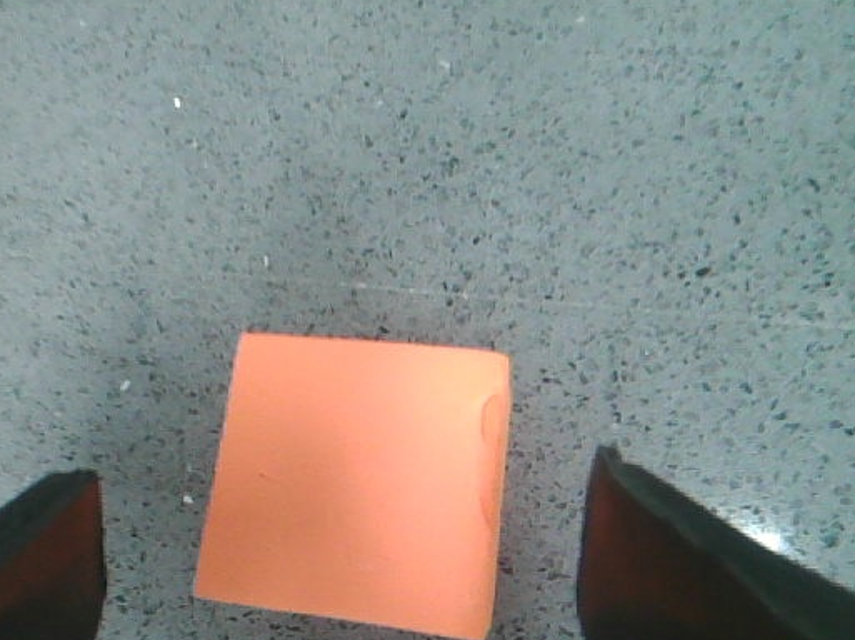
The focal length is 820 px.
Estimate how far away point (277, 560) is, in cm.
17.2
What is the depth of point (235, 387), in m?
0.185
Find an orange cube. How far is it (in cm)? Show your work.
Position in the image: (357, 494)
Edges: (218, 455), (500, 498)
Apparent size = sqrt((500 - 218)^2 + (498 - 455)^2) = 285 px
Actual size ≈ 6.2 cm
Depth = focal length * actual size / apparent size = 820 * 6.2 / 285 = 17.8 cm
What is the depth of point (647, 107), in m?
0.248
